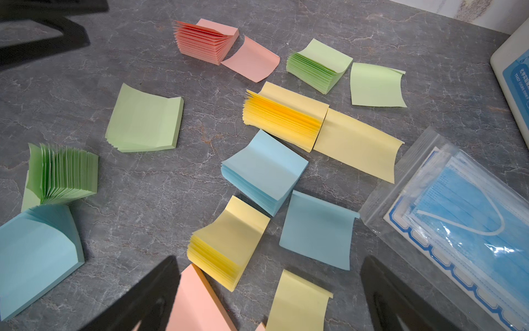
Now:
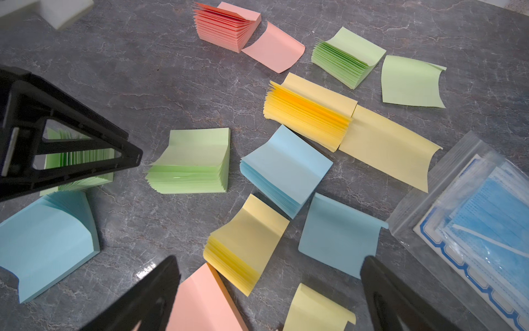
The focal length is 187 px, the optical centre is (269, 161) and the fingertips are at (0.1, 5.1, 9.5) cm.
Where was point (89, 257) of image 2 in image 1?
[73, 269]
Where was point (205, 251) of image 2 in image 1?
[190, 253]
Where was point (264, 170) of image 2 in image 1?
[245, 173]
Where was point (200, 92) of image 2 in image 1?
[183, 103]
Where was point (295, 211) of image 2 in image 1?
[276, 209]
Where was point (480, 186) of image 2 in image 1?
[439, 174]
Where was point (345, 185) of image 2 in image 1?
[321, 182]
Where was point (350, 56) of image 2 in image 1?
[320, 64]
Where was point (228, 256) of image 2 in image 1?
[213, 255]
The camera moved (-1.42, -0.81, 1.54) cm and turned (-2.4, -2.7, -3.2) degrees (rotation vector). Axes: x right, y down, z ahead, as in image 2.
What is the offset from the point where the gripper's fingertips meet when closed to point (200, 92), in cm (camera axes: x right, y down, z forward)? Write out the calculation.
Same point in image 1: (183, 103)
Lens distortion: small
With the camera's turn undone = (183, 103) rotated by (2.4, 2.7, 3.2) degrees = (196, 91)
Shift in x = 196 - 200 = -4 px, too small to triangulate
Depth by eye ~ 28.7 cm
Right of the camera ~ -10.6 cm
Down from the camera ~ -9.8 cm
Offset = (right, down, depth) - fingertips = (-10.6, -9.8, 28.7) - (0.1, 5.1, 9.5) = (-10.7, -14.9, 19.2) cm
Between the fingers? no
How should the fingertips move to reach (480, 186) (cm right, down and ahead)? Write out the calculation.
Same point in image 1: (439, 174)
Lens distortion: small
With the camera's turn undone = (439, 174) rotated by (2.4, 2.7, 3.2) degrees = (454, 177)
Shift in x = 454 - 480 = -26 px
Pixels from centre = 454 - 269 = 185 px
Depth = (focal length * move right - pixels from centre * move ahead) / shift = (187 * (-1.42) - 185 * 1.54) / (-26) = (-265.54 - 284.9) / (-26) = -550.44 / (-26) = 21.2 cm
Right of the camera ~ 24.1 cm
Down from the camera ~ 2.7 cm
Offset = (right, down, depth) - fingertips = (24.1, 2.7, 21.2) - (0.1, 5.1, 9.5) = (24.0, -2.4, 11.7) cm
Between the fingers? no
